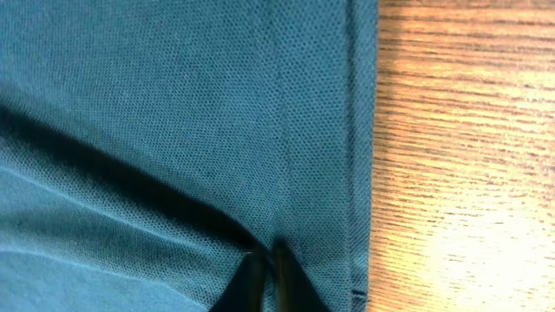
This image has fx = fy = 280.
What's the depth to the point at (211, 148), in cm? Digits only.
9.6
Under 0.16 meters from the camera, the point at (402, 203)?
Yes.
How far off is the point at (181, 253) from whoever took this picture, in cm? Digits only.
11.8
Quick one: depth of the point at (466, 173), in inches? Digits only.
3.2
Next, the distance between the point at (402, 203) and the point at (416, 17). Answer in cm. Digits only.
5.5
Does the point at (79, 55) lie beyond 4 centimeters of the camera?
Yes.
